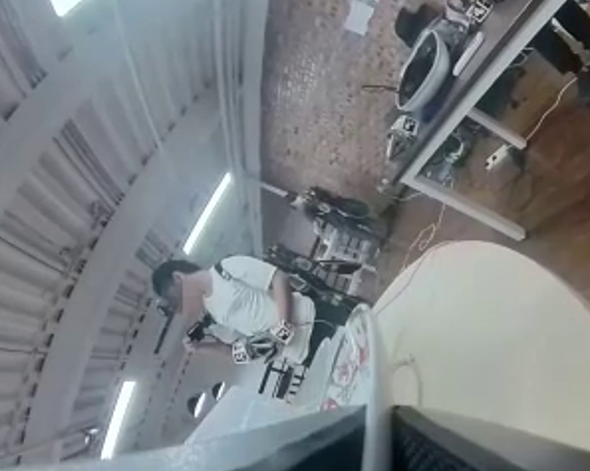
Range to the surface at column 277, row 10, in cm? 269.5 cm
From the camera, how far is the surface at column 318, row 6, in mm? 2474 mm
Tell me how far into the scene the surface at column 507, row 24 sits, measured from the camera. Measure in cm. 57.1 cm
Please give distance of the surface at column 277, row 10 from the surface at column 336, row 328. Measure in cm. 297.3 cm
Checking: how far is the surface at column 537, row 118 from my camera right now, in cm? 136.5 cm
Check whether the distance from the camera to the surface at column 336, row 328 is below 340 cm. yes
